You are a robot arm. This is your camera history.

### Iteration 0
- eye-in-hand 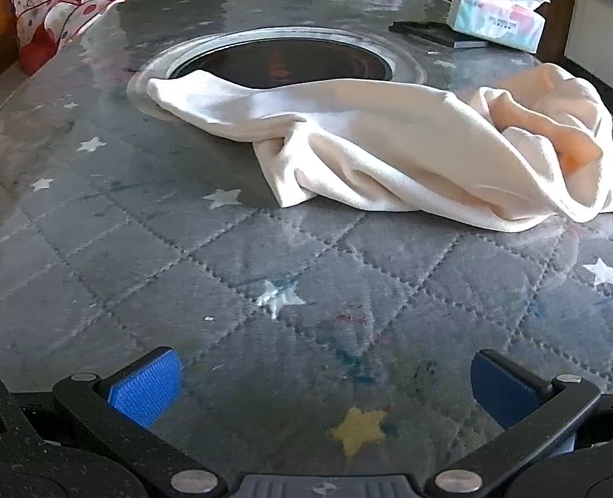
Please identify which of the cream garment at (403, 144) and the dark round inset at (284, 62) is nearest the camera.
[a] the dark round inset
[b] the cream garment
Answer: b
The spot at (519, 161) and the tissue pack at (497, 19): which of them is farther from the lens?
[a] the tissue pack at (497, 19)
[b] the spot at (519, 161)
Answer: a
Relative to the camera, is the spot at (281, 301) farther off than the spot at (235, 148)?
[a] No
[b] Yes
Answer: a

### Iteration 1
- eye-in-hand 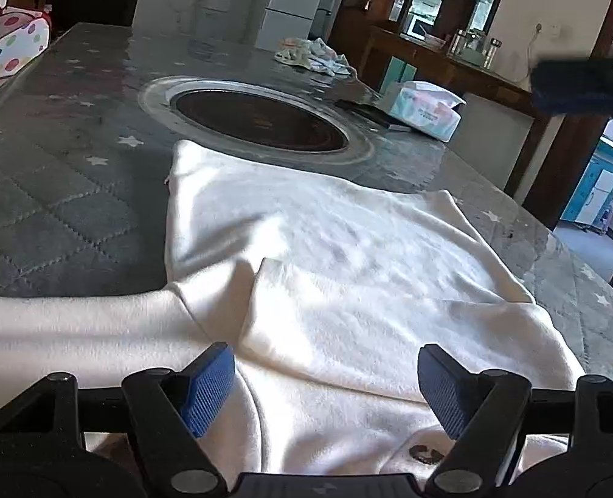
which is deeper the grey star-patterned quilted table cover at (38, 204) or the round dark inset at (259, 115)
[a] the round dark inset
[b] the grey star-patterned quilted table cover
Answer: a
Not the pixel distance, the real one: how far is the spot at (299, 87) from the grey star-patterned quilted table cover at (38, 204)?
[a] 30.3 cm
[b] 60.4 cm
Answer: b
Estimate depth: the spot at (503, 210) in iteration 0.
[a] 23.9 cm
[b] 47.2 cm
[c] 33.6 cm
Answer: a
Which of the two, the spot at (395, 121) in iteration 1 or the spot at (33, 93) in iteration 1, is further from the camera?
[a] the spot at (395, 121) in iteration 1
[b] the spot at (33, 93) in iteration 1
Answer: a
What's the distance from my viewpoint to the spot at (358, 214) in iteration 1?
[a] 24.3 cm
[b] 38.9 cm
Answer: b
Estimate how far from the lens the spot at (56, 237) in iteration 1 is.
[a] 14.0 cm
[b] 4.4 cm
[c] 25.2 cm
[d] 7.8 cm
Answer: c
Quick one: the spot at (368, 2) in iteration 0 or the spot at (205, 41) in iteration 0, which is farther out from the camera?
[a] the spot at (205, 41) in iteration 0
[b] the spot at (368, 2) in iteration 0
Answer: b
